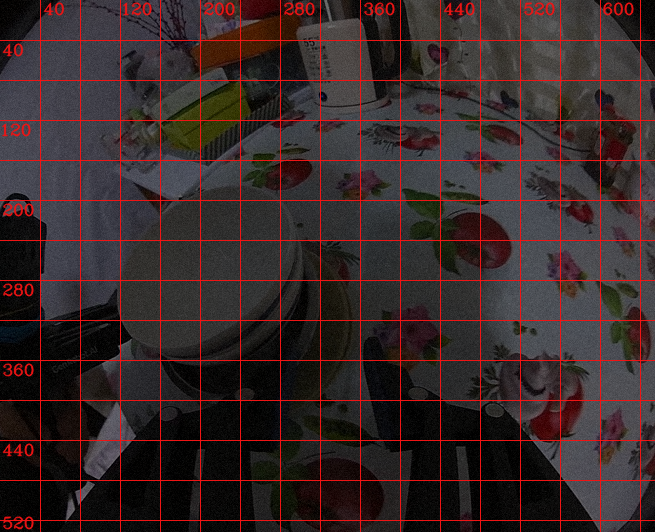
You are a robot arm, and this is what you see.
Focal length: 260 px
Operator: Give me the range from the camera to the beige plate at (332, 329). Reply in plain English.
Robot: Around 170 millimetres.
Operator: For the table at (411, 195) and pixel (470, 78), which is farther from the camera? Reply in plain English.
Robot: Pixel (470, 78), I'd say.
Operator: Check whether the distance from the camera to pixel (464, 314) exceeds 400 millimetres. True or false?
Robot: False
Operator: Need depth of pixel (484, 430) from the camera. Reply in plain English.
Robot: It's about 54 millimetres away.
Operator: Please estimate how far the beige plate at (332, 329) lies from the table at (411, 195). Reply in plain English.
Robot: Roughly 171 millimetres in a straight line.
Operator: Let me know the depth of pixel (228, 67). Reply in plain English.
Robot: It's about 443 millimetres away.
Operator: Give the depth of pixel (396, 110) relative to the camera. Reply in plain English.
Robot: I'd say 379 millimetres.
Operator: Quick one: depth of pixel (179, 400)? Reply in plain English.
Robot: 189 millimetres from the camera.
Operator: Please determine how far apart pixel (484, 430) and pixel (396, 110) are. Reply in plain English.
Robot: Best guess: 464 millimetres.
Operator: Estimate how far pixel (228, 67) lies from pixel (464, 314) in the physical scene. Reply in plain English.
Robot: Around 669 millimetres.
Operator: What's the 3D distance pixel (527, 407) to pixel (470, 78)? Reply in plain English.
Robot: Around 542 millimetres.
